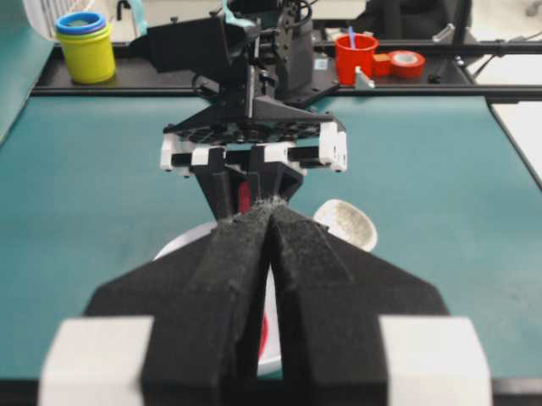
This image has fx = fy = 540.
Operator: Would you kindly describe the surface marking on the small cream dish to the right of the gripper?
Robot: The small cream dish has a speckled surface.
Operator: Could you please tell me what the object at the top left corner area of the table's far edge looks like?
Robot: It is a yellow cup-like container with a blue band near its top.
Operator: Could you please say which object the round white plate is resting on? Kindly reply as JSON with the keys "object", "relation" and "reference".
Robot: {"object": "white plate", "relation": "on", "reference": "teal tabletop"}
Operator: Compare the depth of the yellow cup at column 84, row 47 and the small speckled cream dish at column 346, row 221. Which is farther?
Robot: yellow cup
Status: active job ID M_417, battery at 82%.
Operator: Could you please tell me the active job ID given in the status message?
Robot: The active job ID is M_417.
